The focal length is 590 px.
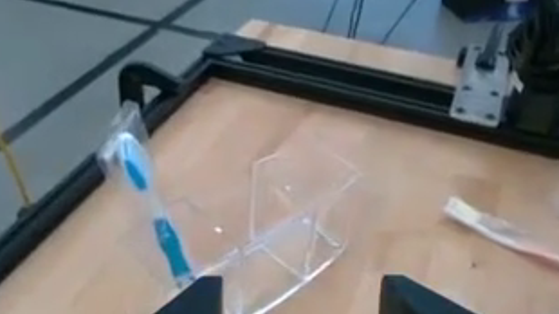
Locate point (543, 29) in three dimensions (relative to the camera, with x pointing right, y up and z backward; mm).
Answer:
(244, 117, -563)

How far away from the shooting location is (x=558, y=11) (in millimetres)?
542

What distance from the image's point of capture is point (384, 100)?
652 mm

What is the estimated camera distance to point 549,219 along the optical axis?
529 mm

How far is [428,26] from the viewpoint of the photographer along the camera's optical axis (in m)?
2.922

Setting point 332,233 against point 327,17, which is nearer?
point 332,233

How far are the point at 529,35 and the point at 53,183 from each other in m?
1.585

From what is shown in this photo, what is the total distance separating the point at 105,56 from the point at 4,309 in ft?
7.485

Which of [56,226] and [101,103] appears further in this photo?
[101,103]

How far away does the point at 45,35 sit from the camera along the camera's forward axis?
268.7cm

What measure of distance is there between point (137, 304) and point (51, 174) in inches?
62.10

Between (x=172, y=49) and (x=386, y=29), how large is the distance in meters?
1.026

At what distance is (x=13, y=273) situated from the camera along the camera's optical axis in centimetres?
43.6

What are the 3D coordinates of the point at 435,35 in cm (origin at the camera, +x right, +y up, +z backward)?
(72.7, 56.8, -283.2)

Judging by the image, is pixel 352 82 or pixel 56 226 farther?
pixel 352 82

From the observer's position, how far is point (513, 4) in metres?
2.998

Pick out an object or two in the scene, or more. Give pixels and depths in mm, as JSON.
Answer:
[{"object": "tipped cup", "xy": [284, 231], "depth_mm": 495}]

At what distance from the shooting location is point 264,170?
0.564m
